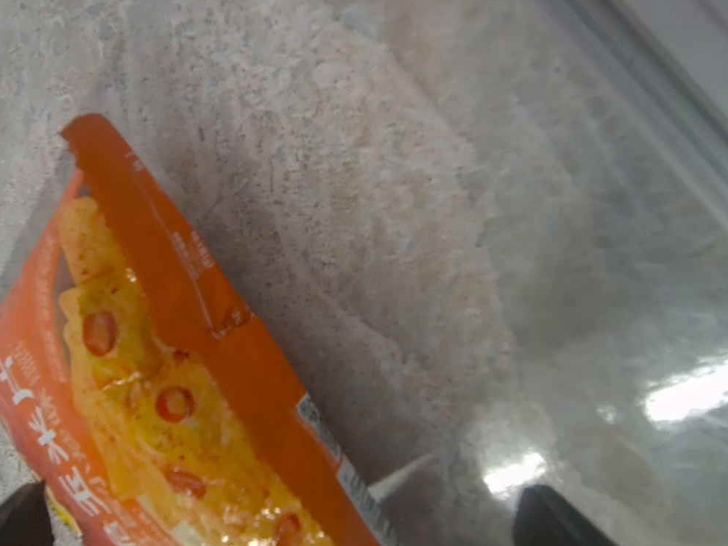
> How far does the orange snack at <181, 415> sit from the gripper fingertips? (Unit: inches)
That's about 1.3 inches.
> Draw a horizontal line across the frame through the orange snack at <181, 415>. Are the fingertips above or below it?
The fingertips appear below the orange snack at <181, 415> in the frame.
